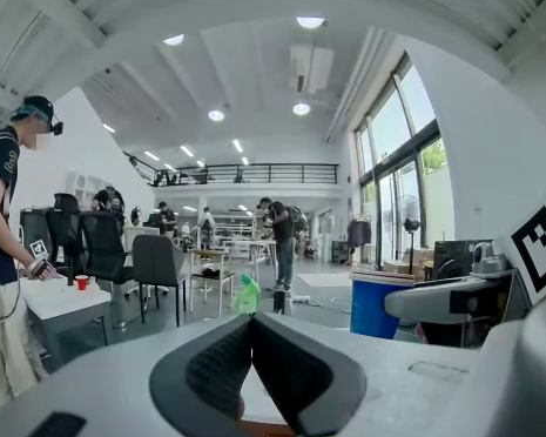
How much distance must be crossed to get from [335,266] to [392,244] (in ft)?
5.85

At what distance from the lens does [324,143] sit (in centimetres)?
638.3

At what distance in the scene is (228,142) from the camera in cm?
648.2

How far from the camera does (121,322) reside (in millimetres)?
1075

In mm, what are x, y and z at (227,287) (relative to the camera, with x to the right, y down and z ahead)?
(-655, 1008, 2409)

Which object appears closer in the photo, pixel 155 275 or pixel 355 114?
pixel 155 275

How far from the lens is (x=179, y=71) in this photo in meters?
4.09

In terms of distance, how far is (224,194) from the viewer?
6.12 metres

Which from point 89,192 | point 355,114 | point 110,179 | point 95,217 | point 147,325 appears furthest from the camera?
point 355,114

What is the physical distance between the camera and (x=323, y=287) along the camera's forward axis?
2928mm

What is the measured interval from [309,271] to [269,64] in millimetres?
5708

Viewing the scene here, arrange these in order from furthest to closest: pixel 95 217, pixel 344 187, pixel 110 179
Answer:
pixel 344 187 → pixel 110 179 → pixel 95 217

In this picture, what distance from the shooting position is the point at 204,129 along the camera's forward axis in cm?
613.3

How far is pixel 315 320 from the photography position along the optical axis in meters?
1.70

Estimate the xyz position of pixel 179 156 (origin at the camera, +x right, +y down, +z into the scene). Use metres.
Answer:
(-3.872, -2.614, 6.524)

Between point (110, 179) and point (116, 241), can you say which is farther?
point (110, 179)

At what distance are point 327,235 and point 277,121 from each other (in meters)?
4.53

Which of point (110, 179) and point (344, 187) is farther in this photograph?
point (344, 187)

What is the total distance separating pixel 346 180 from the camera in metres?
5.59

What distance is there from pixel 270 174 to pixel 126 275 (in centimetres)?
568.8

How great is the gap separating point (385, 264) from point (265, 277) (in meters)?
2.15

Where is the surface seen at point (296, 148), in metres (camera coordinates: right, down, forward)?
(0.915, -2.639, 6.448)

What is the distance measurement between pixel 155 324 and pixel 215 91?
689.9 cm
